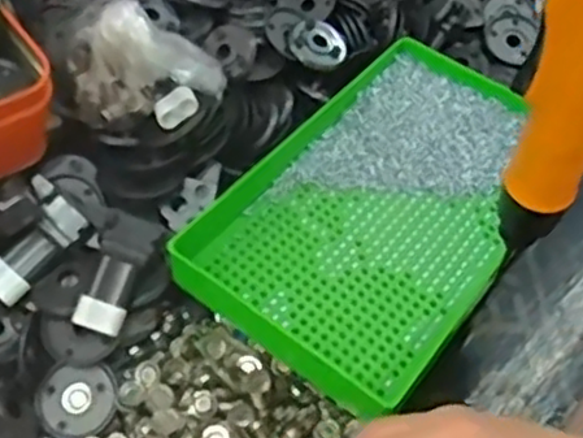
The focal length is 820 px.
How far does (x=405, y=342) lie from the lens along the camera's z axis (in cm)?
44.9

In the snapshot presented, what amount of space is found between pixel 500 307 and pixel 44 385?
26.4 cm

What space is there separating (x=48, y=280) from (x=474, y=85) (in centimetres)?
30.4

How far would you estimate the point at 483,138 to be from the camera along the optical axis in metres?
0.532

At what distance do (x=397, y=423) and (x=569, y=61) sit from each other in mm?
171

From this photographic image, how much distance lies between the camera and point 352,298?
1.523ft

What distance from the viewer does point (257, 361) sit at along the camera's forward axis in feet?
1.505

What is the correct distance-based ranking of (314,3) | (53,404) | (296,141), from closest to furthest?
1. (53,404)
2. (296,141)
3. (314,3)

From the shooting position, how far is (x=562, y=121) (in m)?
0.338

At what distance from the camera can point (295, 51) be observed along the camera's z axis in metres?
0.540

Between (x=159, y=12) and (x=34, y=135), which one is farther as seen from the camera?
(x=159, y=12)

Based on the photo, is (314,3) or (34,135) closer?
(34,135)

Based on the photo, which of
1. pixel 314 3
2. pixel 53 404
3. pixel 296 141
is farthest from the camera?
pixel 314 3

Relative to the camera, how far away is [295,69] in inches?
21.31

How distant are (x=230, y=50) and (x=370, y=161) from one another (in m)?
0.118

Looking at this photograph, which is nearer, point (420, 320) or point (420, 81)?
point (420, 320)

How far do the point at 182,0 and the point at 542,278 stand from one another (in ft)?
0.966

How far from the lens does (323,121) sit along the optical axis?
1.748 feet

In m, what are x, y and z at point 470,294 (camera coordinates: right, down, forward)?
(0.101, 0.042, 0.467)

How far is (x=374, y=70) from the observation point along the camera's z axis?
56.1cm

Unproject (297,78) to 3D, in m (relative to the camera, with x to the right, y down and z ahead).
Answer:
(0.004, -0.093, 0.541)

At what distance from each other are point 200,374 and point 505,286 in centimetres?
19.1

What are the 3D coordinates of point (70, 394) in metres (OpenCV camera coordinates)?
(-0.118, 0.093, 0.451)
